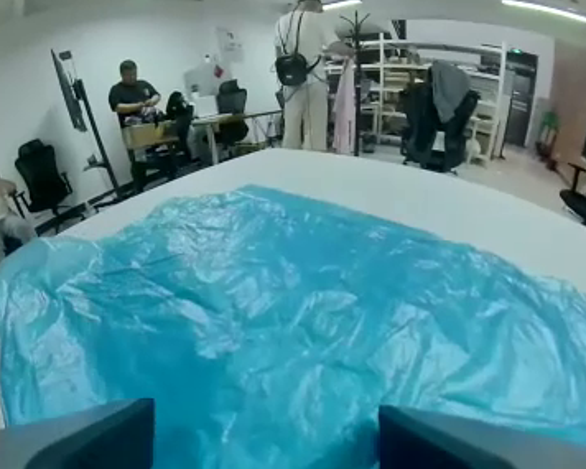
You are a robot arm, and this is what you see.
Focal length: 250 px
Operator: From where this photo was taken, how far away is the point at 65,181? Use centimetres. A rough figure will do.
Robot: 229 centimetres
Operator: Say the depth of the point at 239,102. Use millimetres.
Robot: 3232 millimetres
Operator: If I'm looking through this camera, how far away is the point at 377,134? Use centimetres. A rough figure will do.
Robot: 453 centimetres
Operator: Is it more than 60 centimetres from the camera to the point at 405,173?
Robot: nope
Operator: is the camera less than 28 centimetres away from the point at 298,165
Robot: nope
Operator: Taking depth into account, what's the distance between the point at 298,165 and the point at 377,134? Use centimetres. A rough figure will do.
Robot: 467 centimetres
